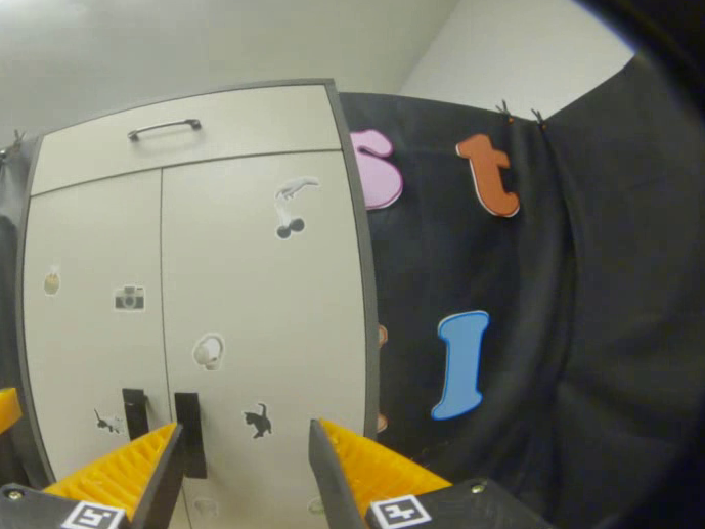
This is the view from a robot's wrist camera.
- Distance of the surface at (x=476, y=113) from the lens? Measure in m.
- Depth: 0.893 m.
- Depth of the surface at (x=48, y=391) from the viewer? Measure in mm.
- The camera is 275 mm from the surface at (x=48, y=391).
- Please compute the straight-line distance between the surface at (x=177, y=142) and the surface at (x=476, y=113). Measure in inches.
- Best guess: 35.6 in.
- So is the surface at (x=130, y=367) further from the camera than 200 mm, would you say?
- Yes.
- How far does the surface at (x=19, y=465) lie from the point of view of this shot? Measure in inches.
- About 12.8 in from the camera.
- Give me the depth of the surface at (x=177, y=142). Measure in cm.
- Somewhere near 37.3 cm.
